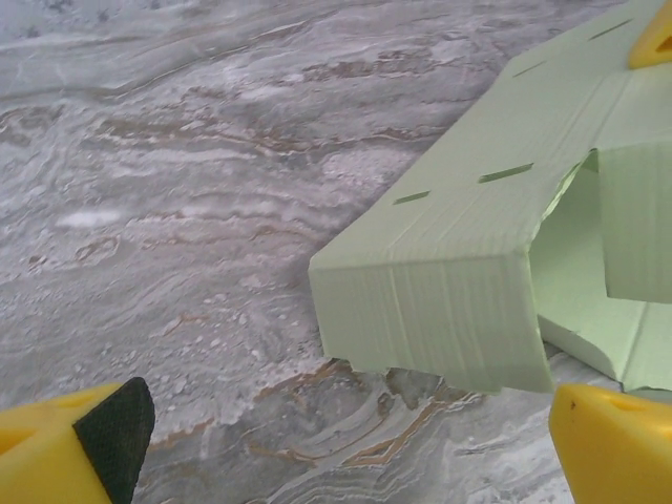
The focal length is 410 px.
The straight-line distance between the surface at [438, 365] and the surface at [601, 191] is 73 millimetres.
The straight-line distance between the surface at [445, 227] and the paper box located at [452, 242] is 11 millimetres.
The straight-line distance between the surface at [114, 171] and the surface at [164, 348] is 133 millimetres.
The straight-line distance between the surface at [622, 152] and the surface at [57, 416] is 148 millimetres.
Of the paper box located at [452, 242] and the surface at [164, 348], the more distant from the viewpoint is the surface at [164, 348].
Between the surface at [57, 416] and the surface at [622, 152], the object deeper in the scene is the surface at [622, 152].
The camera is separated from the surface at [114, 171] by 253 millimetres.
The estimated depth of the surface at [601, 191] from the camera is 121 millimetres.
